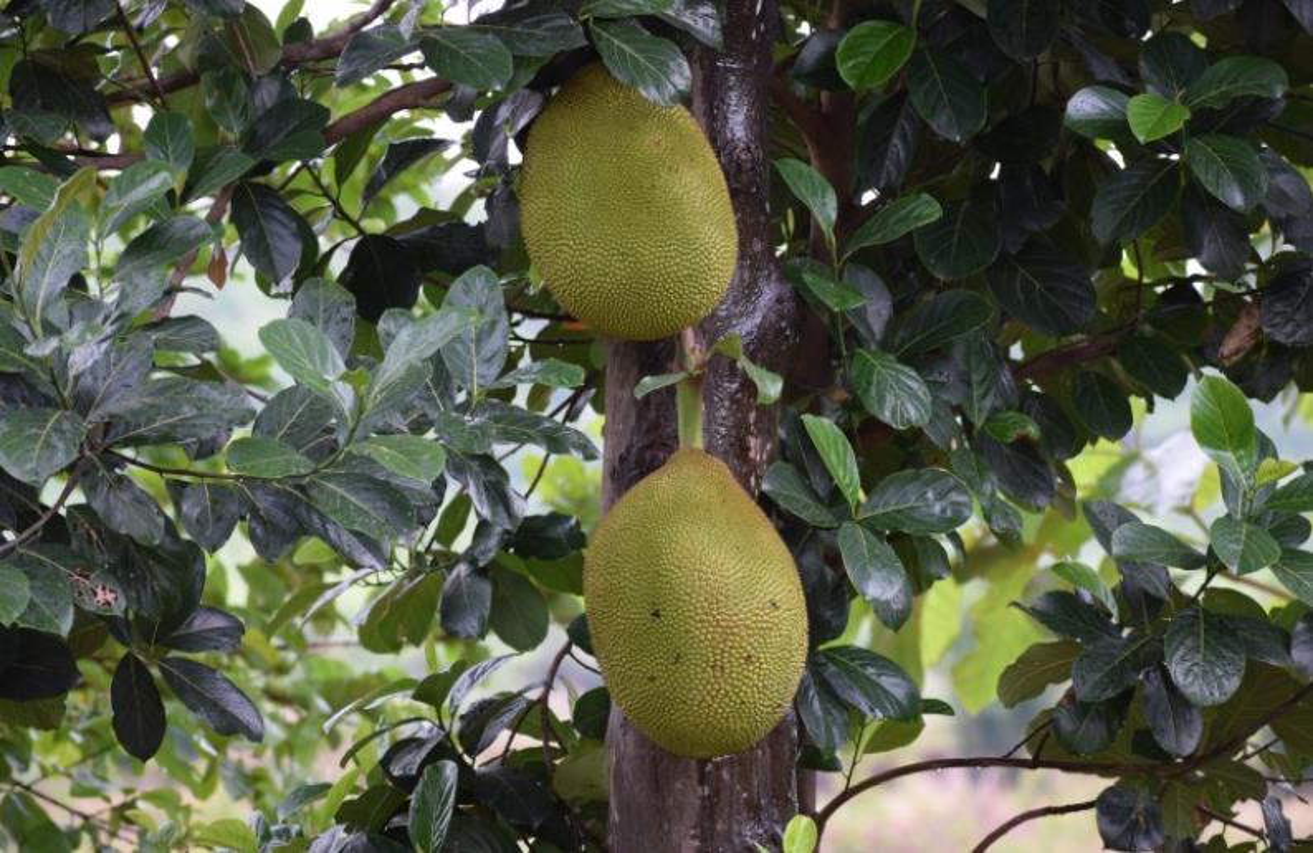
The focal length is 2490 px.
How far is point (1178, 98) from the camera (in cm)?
296.0
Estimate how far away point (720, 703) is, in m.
2.720
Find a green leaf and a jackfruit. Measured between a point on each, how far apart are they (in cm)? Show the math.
Green leaf: at (1044, 290), depth ≈ 317.6 cm
Jackfruit: at (697, 609), depth ≈ 271.3 cm
Gap across the image ≈ 58.5 cm
Depth gap = 317.6 - 271.3 = 46.3 cm
Distance = √(gap across the image² + depth gap²) = √(58.5² + 46.3²) = 74.6 cm
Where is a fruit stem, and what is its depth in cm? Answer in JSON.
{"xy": [690, 394], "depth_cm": 292.0}
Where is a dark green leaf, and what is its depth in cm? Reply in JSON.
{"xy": [875, 574], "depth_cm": 285.6}
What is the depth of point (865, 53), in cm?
296.3
